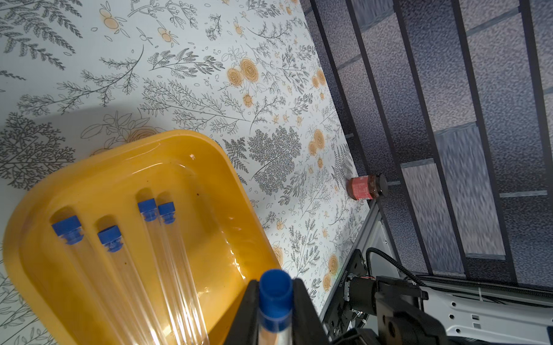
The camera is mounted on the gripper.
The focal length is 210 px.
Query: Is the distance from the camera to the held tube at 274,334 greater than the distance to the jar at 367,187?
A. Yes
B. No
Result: B
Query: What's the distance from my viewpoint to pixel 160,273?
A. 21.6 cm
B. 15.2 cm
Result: A
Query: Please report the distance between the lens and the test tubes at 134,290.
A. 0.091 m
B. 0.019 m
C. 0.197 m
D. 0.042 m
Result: C
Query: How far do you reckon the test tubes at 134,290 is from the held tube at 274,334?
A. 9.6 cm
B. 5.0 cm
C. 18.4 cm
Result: C
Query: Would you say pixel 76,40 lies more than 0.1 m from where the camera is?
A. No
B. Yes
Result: B
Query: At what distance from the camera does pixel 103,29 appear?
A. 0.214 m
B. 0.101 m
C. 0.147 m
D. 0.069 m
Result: A
